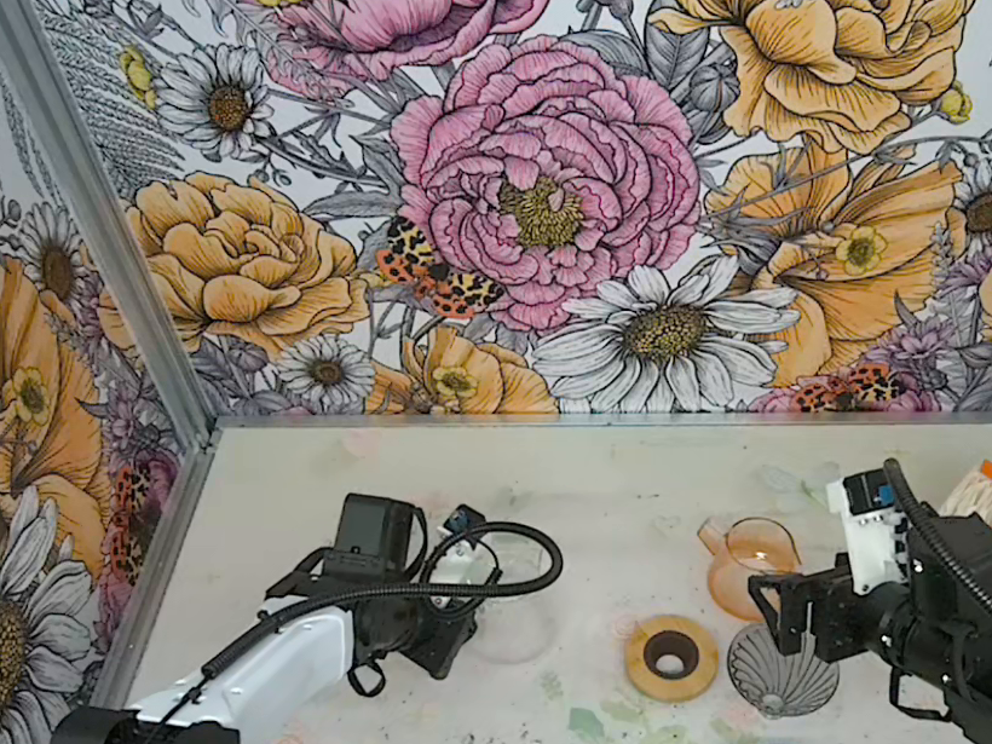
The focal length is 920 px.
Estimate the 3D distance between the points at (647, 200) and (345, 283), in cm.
37.8
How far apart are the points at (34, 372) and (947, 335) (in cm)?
105.3
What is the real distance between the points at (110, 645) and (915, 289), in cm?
104.8
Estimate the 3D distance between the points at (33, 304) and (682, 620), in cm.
74.4
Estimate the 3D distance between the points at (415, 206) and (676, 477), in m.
0.451
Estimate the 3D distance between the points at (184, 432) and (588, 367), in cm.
55.7
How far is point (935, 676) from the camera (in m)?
0.642
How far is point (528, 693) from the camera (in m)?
0.985
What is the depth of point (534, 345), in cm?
119.1
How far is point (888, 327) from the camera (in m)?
1.170
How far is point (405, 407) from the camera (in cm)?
127.7
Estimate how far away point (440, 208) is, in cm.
103.6
